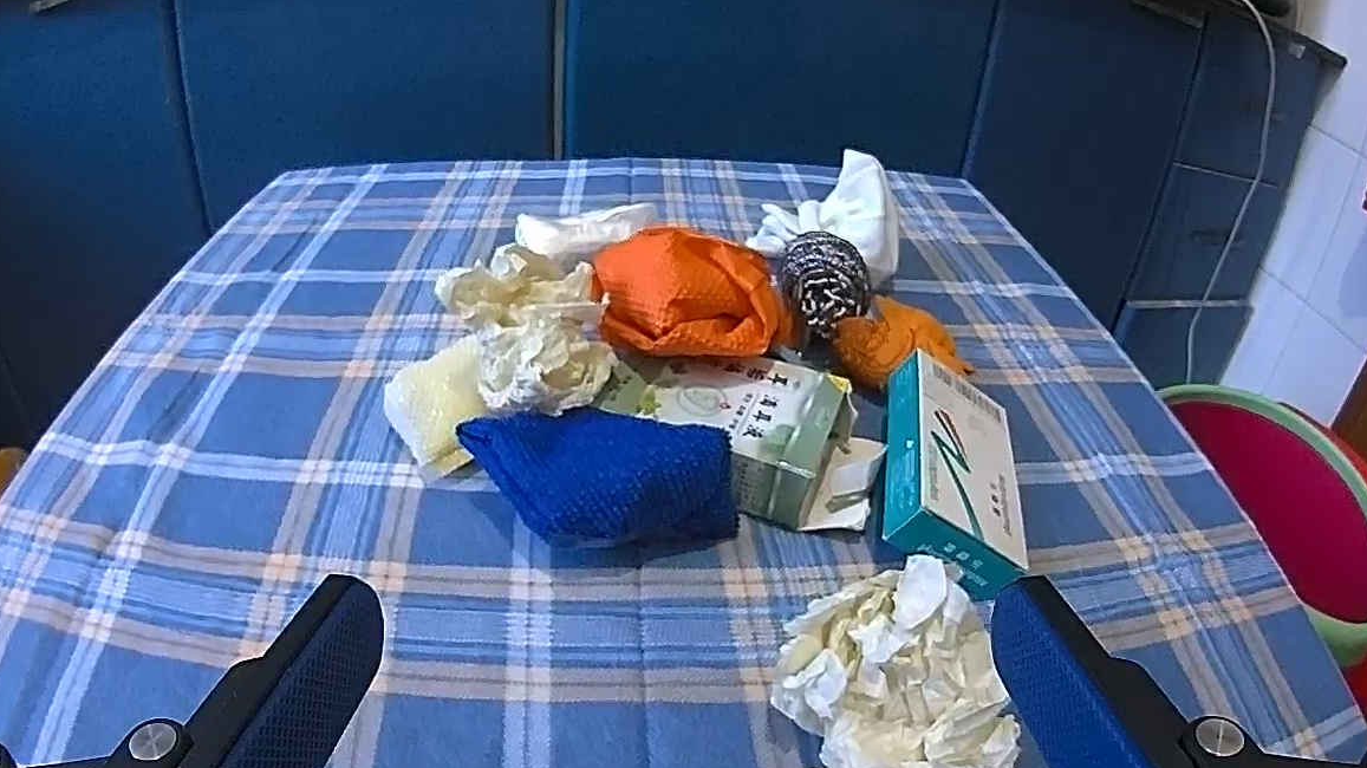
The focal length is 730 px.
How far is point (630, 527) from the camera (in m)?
0.21
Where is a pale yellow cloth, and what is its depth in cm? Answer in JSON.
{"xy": [430, 397], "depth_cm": 25.6}
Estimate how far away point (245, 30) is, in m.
0.53
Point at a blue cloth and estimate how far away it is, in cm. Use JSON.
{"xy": [588, 477], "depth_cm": 21.1}
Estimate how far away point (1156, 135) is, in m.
0.82
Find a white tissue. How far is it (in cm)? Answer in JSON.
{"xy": [884, 664], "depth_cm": 15.3}
